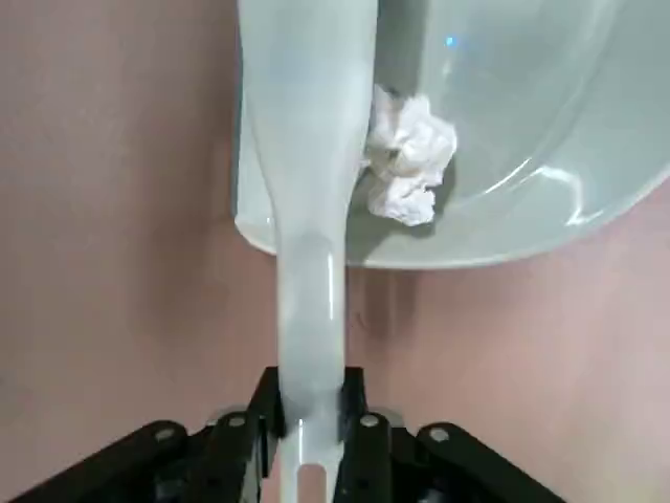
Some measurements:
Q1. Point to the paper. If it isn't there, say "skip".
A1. <408, 157>

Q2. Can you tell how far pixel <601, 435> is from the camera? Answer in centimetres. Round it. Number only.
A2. 29

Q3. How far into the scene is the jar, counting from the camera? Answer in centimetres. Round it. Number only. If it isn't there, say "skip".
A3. skip

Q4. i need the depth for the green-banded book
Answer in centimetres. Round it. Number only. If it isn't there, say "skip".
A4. skip

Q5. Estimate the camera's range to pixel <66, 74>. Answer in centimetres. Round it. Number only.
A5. 17

